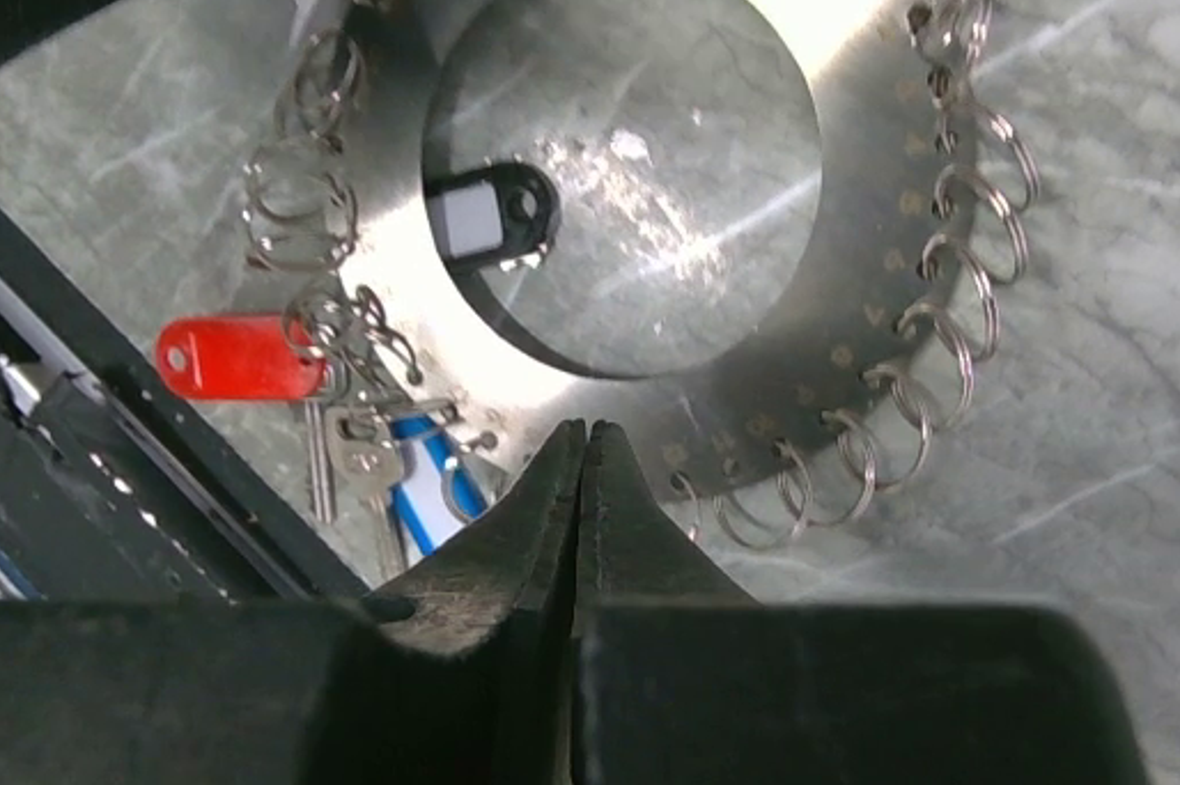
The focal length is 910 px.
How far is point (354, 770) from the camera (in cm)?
3.7
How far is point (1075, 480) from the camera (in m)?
0.164
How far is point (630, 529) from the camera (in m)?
0.097
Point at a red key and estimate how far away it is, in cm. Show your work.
Position in the image: (212, 356)
Edges: (157, 358), (304, 358)
Span in the image = 304 − 157 = 147 px
Real span ≈ 3.5 cm
Distance = focal length × real span / span in the image = 910 × 3.5 / 147 = 21.7 cm
